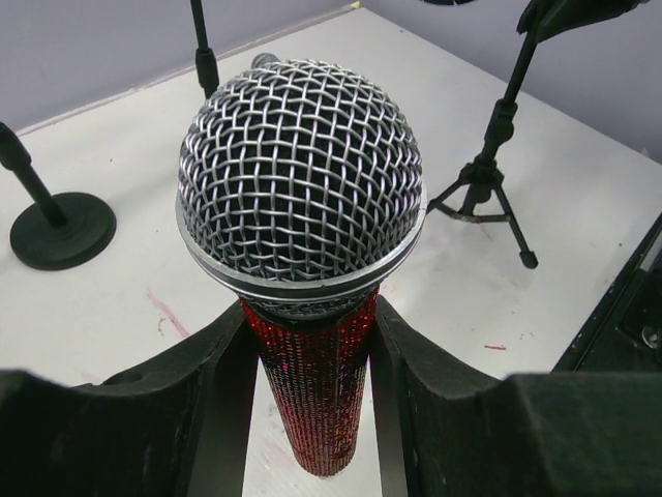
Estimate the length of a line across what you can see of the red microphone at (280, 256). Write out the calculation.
Actual size ≈ 4.1 cm
Opposite edges: (179, 226), (377, 285)
Apparent size = √((377 − 179)² + (285 − 226)²) = 207 px
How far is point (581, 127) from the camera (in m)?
0.689
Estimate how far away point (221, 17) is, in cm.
70.7
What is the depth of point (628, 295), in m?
0.490
